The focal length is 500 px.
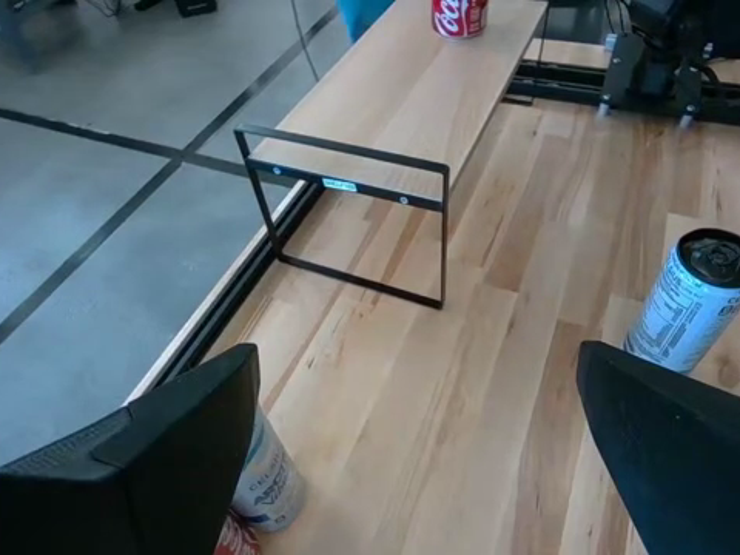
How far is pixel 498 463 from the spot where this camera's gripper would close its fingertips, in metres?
0.35

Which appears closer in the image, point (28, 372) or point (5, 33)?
point (28, 372)

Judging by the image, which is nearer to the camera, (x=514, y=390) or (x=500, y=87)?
(x=514, y=390)

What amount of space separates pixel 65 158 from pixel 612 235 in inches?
95.26

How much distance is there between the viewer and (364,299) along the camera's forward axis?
0.54 meters

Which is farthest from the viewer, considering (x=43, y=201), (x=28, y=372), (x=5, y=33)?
(x=5, y=33)

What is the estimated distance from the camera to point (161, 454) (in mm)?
68

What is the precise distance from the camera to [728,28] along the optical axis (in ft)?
2.72

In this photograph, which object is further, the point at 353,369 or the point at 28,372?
the point at 28,372

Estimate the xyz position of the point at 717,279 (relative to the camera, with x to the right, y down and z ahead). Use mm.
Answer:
(228, 2, 323)

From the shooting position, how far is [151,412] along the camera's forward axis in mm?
74

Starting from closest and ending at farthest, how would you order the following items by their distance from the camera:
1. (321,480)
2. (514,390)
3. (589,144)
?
1. (321,480)
2. (514,390)
3. (589,144)

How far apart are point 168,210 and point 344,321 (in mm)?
1668

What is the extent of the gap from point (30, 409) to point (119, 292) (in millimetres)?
446

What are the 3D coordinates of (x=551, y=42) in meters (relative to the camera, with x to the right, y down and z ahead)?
(0.306, -0.398, 0.839)

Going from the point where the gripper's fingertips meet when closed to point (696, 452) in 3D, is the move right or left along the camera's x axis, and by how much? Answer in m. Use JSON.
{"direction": "right", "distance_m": 0.036}

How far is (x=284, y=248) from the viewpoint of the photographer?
0.59 m

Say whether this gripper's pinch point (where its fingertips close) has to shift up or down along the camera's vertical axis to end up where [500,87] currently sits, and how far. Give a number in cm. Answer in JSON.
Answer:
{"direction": "up", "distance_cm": 21.6}

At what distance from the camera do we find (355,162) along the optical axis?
1.475ft

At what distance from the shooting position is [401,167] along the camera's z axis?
1.448 feet

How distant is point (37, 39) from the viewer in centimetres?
311.2

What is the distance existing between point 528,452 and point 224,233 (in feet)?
5.31

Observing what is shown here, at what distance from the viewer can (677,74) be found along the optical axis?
2.128ft

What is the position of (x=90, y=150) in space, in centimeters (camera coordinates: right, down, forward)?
(-128.3, -58.3, 228.8)

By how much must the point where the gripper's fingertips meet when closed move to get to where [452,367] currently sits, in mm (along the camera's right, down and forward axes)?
(67, 66, 366)

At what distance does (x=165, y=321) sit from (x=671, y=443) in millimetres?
1689

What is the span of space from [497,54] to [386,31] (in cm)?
14.5
